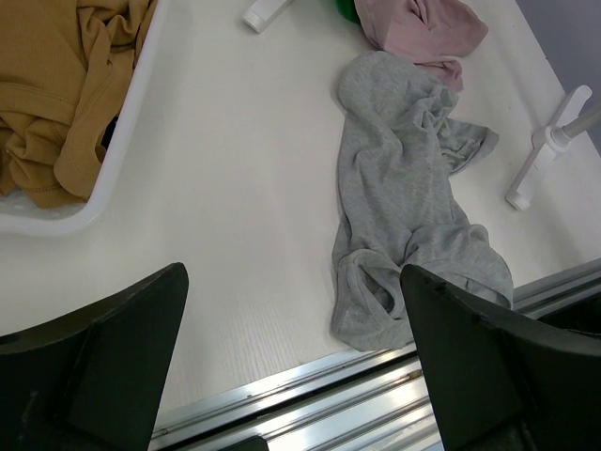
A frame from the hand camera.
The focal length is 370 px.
Determine whether point (x=115, y=69) is positioned at a distance of less than 60 centimetres from the camera.
1: No
2: Yes
Answer: 2
camera to point (x=182, y=422) longer than camera to point (x=199, y=208)?
1: No
2: Yes
Answer: 1
How far off is point (x=435, y=122) from whoever took this picture?
1: 25.9 centimetres
2: 13.2 centimetres
3: 50.9 centimetres
Answer: 3
Which one is deeper in the image, point (x=34, y=68) or point (x=243, y=215)?
1: point (x=243, y=215)
2: point (x=34, y=68)
Answer: 1
What distance separates point (x=176, y=429) from the camera?
1: 33.8 centimetres
2: 15.4 centimetres
Answer: 1
Distance of point (x=435, y=122) relative to point (x=176, y=429)?
1: 48.4 centimetres
2: 85.6 centimetres
3: 27.4 centimetres
Answer: 1
